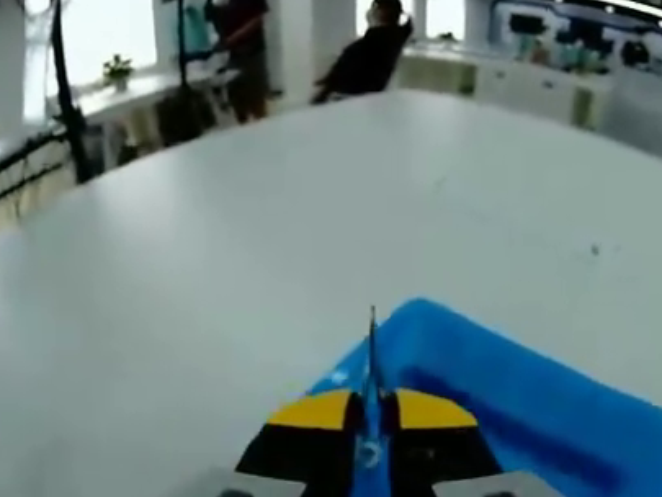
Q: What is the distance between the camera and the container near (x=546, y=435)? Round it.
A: 0.15 m
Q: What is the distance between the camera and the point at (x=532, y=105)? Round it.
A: 2.01 m
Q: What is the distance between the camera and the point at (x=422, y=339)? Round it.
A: 0.18 m
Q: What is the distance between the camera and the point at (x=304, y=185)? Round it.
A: 0.44 m
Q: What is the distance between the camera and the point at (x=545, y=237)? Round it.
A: 0.31 m
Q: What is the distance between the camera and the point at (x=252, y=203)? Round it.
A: 0.40 m
